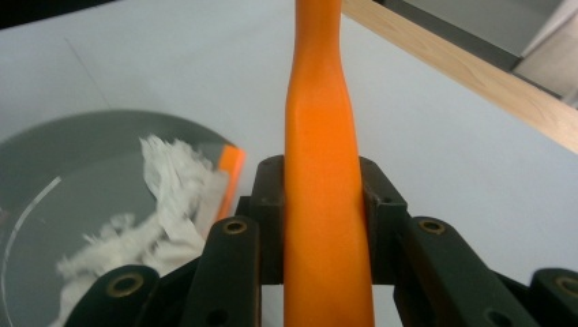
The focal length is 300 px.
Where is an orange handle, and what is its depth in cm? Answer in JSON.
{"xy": [327, 273], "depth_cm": 7.3}
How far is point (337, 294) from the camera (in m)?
0.071
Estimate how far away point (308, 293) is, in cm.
7.2
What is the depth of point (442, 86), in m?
0.303
